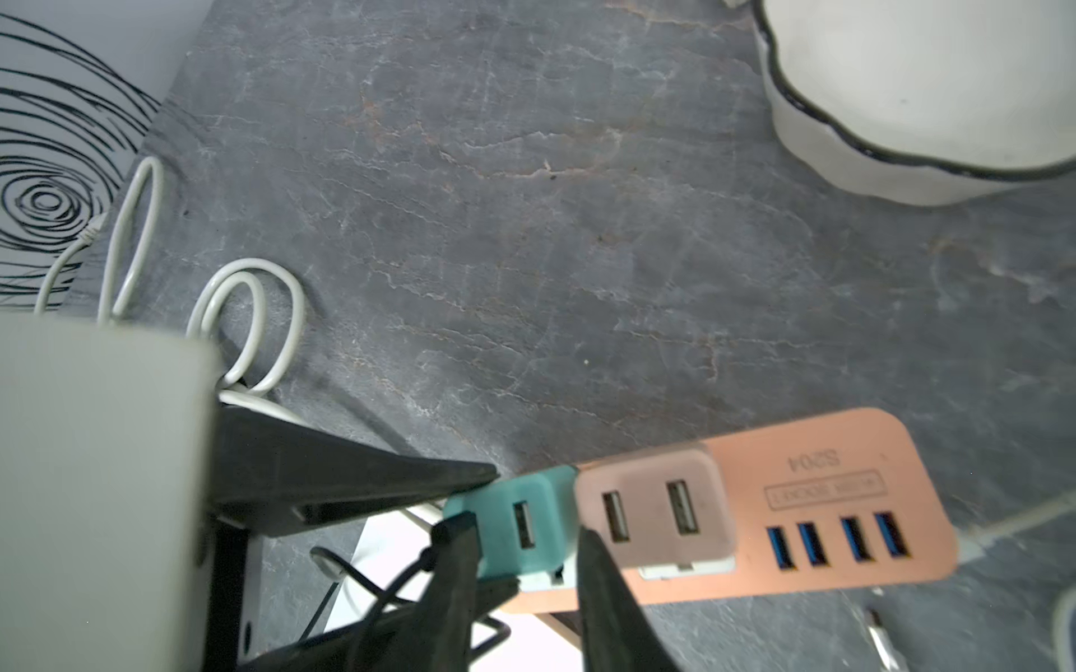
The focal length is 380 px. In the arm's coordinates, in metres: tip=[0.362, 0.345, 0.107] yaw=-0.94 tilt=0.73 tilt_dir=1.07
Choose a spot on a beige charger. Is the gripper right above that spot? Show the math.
Beige charger: at (653, 511)
Going straight down, the gripper lands at: (550, 530)
Offset right in the image ≈ 0.029 m
Offset up in the image ≈ 0.007 m
Image right, in the arm's axes = (cos(yaw), sin(yaw)) = (cos(-0.94), sin(-0.94)) = (0.590, -0.808)
Image up, in the arm's axes = (-sin(yaw), cos(yaw)) = (0.808, 0.590)
Move = offset right × image right + offset up × image up = 0.029 × (0.590, -0.808) + 0.007 × (0.808, 0.590) = (0.023, -0.019) m
Goal = tip + move = (0.362, 0.345) + (0.023, -0.019) = (0.385, 0.326) m
Distance to move = √(0.023² + (-0.019)²) = 0.030 m
Lined up (within 0.02 m)? 0.030 ≥ 0.02, so no
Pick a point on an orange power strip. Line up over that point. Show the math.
Orange power strip: at (815, 506)
Going straight down, the gripper lands at: (550, 530)
Offset right in the image ≈ 0.078 m
Offset up in the image ≈ 0.004 m
Image right, in the arm's axes = (cos(yaw), sin(yaw)) = (cos(-0.94), sin(-0.94)) = (0.590, -0.808)
Image up, in the arm's axes = (-sin(yaw), cos(yaw)) = (0.808, 0.590)
Move = offset right × image right + offset up × image up = 0.078 × (0.590, -0.808) + 0.004 × (0.808, 0.590) = (0.049, -0.061) m
Goal = tip + move = (0.362, 0.345) + (0.049, -0.061) = (0.411, 0.284) m
Distance to move = √(0.049² + (-0.061)²) = 0.078 m
Lined up already (within 0.02 m)? 0.078 ≥ 0.02, so no
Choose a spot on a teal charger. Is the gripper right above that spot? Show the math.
Teal charger: at (512, 524)
Going straight down, the gripper lands at: (550, 530)
Offset right in the image ≈ -0.012 m
Offset up in the image ≈ 0.000 m
Image right, in the arm's axes = (cos(yaw), sin(yaw)) = (cos(-0.94), sin(-0.94)) = (0.590, -0.808)
Image up, in the arm's axes = (-sin(yaw), cos(yaw)) = (0.808, 0.590)
Move = offset right × image right + offset up × image up = -0.012 × (0.590, -0.808) + 0.000 × (0.808, 0.590) = (-0.007, 0.010) m
Goal = tip + move = (0.362, 0.345) + (-0.007, 0.010) = (0.355, 0.355) m
Distance to move = √((-0.007)² + 0.010²) = 0.012 m
Lined up (within 0.02 m)? 0.012 < 0.02, so yes
